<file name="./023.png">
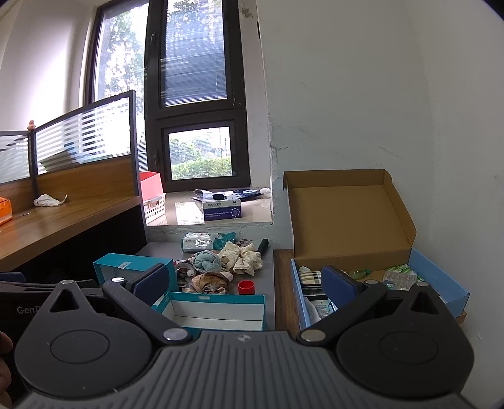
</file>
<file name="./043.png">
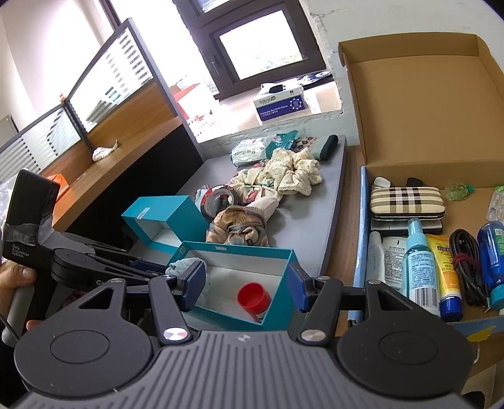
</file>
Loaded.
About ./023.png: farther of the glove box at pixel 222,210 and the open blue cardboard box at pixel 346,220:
glove box
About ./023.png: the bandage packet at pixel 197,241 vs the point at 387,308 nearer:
point at 387,308
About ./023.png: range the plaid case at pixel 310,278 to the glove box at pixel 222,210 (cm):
41
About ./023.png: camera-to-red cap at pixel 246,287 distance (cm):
40
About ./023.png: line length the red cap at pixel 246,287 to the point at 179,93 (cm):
153
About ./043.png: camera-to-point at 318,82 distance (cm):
73
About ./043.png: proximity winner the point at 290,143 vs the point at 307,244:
point at 307,244
